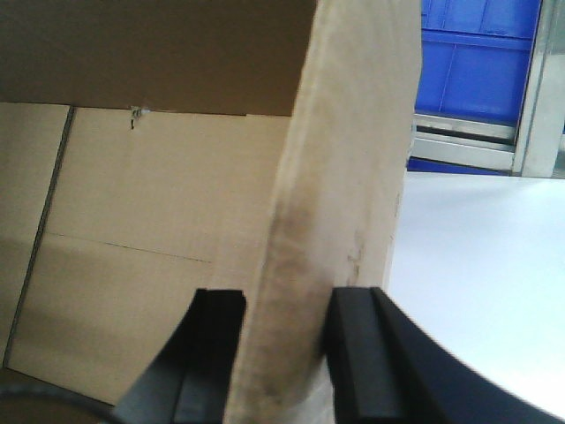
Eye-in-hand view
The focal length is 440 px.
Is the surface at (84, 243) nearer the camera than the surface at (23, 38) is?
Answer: no
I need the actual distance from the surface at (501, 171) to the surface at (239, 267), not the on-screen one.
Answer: 62.4 cm or so.
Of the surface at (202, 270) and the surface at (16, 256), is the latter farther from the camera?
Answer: yes
